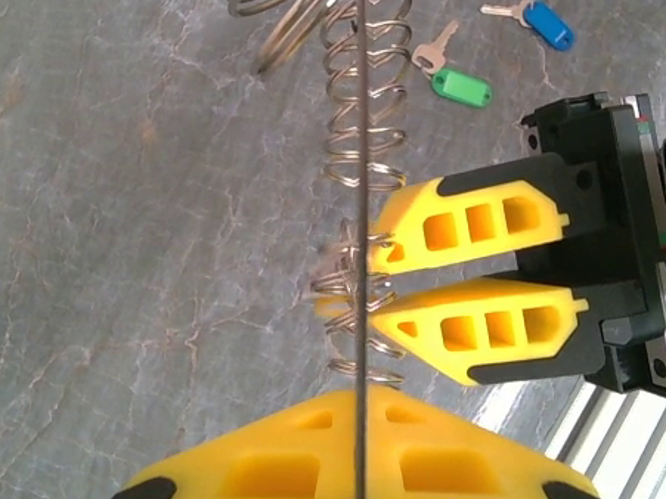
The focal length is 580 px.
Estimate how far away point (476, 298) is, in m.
0.175
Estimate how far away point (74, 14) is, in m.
0.431
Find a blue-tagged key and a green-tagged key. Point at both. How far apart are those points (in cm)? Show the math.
Blue-tagged key: pixel (530, 12), depth ≈ 47.0 cm
Green-tagged key: pixel (455, 86), depth ≈ 44.9 cm
Difference across the image ≈ 9.2 cm
Depth difference = 47.0 - 44.9 = 2.1 cm
Total distance = sqrt(difference across the image^2 + depth difference^2) = sqrt(9.2^2 + 2.1^2) = 9.4 cm
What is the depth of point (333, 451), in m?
0.070
